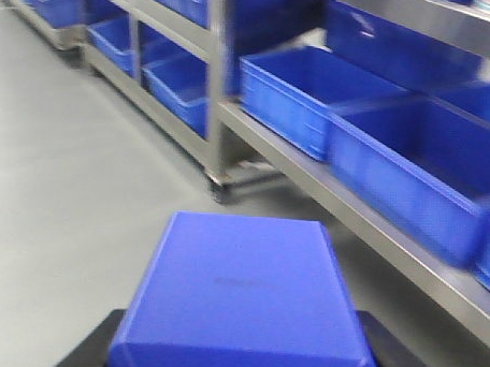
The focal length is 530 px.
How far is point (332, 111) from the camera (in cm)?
135.4
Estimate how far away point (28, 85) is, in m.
2.758
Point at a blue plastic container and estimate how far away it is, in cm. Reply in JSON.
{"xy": [327, 78], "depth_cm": 175.0}
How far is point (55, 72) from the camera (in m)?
2.915
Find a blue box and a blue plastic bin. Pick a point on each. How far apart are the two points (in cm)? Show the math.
Blue box: at (416, 61), depth ≈ 149.5 cm
Blue plastic bin: at (442, 159), depth ≈ 146.2 cm
Offset across the image ≈ 28.3 cm
Depth offset = 149.5 − 146.2 = 3.3 cm
Total distance = √(offset across the image² + depth offset²) = √(28.3² + 3.3²) = 28.5 cm
